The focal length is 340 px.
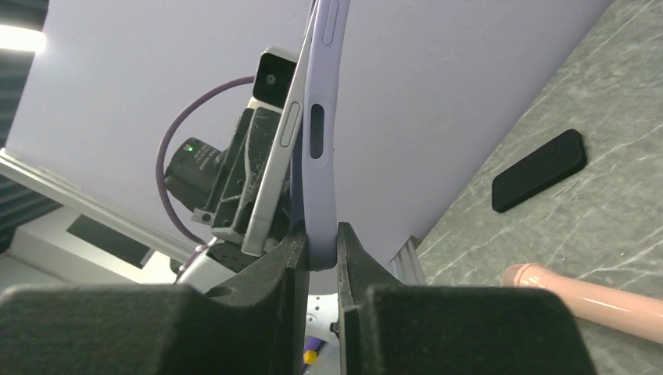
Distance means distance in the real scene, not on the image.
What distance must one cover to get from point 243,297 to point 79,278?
3.759 m

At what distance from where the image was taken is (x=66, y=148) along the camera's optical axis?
2.365ft

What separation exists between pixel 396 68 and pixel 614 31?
33.8 cm

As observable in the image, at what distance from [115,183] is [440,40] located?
0.742 metres

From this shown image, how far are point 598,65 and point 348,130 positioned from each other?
420 mm

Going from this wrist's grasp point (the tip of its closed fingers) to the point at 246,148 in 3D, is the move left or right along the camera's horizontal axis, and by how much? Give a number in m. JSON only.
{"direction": "left", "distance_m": 0.056}

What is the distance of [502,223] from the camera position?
1.700 feet

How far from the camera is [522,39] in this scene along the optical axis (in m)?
0.617

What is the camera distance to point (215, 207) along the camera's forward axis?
250 millimetres

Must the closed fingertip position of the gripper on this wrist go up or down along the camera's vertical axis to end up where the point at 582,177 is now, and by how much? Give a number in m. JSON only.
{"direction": "up", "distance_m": 0.029}

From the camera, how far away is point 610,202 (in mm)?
371

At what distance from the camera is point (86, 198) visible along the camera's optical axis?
749 mm

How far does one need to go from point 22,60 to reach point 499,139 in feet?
9.555

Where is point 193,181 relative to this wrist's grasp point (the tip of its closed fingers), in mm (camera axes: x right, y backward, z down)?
(-126, -159, -23)

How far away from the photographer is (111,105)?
683 mm

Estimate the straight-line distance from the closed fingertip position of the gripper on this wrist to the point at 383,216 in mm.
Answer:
617

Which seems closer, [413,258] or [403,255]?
[413,258]

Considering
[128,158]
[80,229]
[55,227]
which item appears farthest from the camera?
[55,227]

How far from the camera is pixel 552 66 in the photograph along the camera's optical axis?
63.0 cm

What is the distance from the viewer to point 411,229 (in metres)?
0.764

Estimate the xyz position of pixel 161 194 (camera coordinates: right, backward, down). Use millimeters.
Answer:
(-174, -333, 9)

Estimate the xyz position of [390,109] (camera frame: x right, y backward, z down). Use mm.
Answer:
(104, -671, -151)

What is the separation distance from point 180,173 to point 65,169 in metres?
0.628

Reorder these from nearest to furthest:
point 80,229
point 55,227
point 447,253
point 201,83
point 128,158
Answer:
point 447,253 → point 201,83 → point 128,158 → point 80,229 → point 55,227

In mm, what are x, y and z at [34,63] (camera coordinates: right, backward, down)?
(-597, -662, -241)

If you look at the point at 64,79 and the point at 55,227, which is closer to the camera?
the point at 64,79
